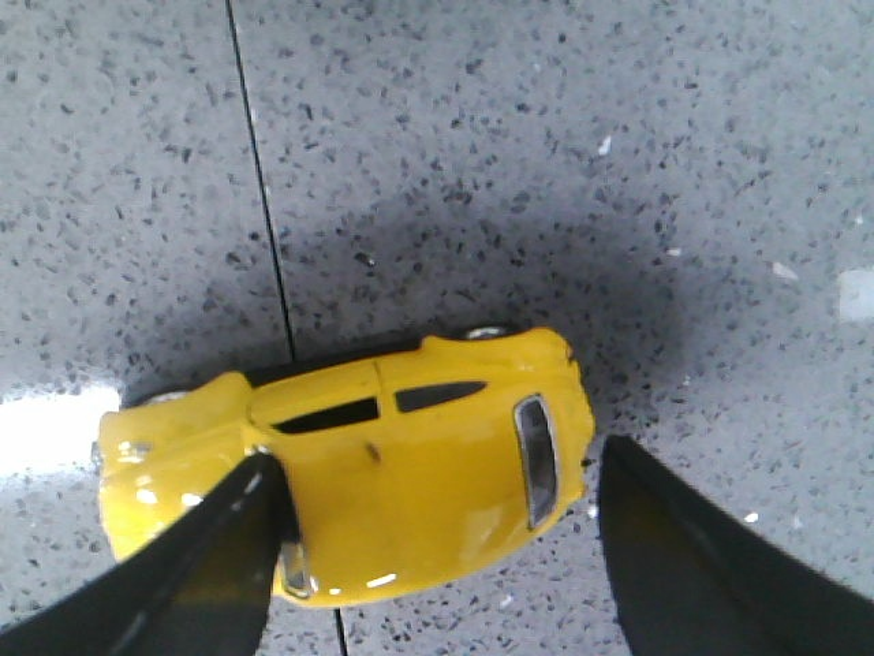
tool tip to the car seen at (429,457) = 1 cm
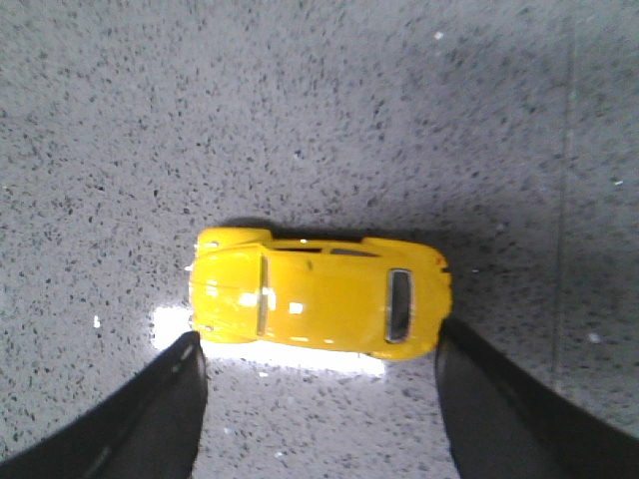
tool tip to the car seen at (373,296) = 6 cm
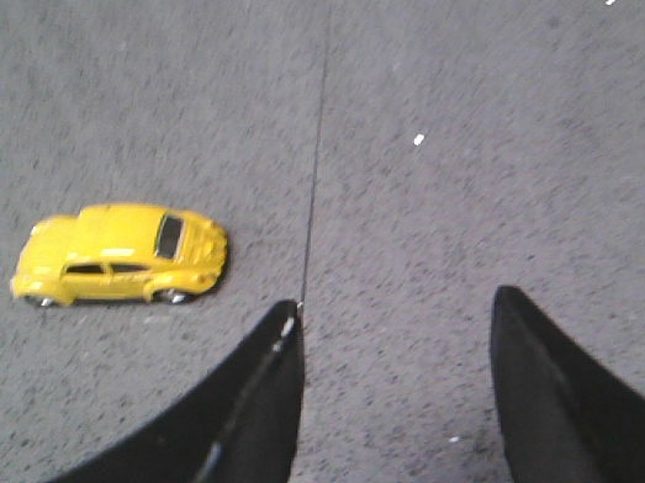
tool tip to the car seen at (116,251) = 22 cm
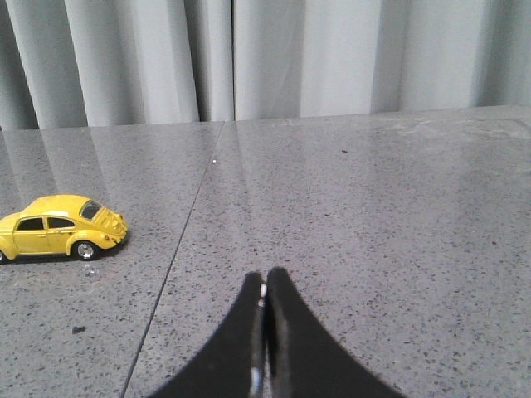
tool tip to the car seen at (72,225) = 23 cm
